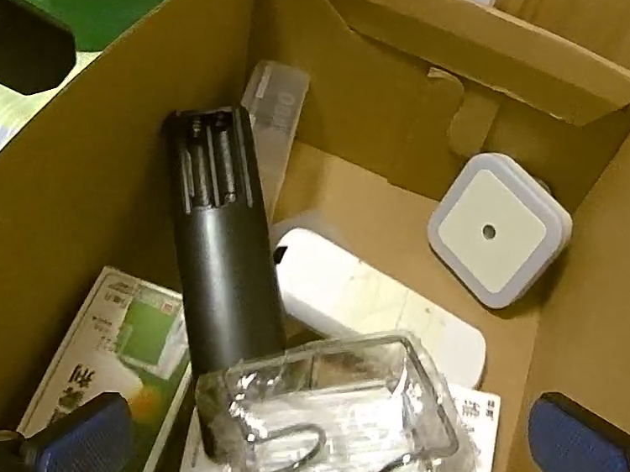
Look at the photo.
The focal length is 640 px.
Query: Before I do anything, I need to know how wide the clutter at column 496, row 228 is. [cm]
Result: 6.7 cm.
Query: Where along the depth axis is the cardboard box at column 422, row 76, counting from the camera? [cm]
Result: 31.7 cm.
